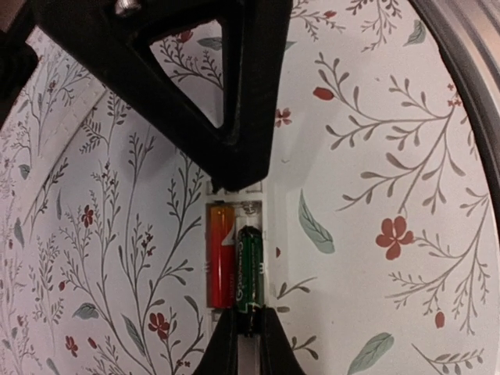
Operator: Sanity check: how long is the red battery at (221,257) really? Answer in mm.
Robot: 43
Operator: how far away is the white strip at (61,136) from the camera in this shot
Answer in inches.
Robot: 7.3
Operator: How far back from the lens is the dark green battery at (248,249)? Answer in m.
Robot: 0.102
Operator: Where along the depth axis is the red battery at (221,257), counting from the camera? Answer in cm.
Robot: 10.6
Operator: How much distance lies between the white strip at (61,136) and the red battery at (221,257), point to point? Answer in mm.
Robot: 181
